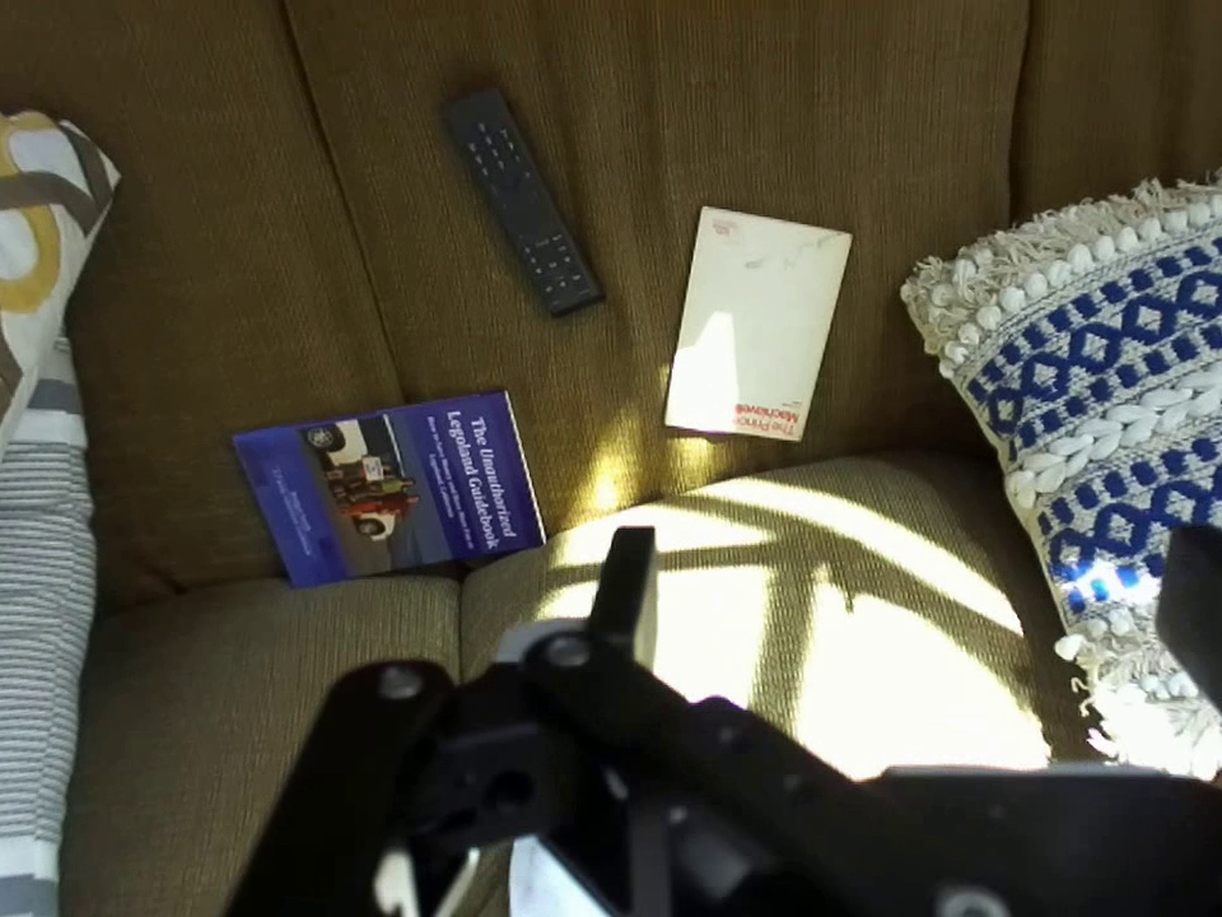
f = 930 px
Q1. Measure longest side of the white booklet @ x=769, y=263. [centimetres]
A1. about 18.6 centimetres

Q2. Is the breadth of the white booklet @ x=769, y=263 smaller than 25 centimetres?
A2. yes

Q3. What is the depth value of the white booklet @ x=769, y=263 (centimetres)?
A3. about 76.2 centimetres

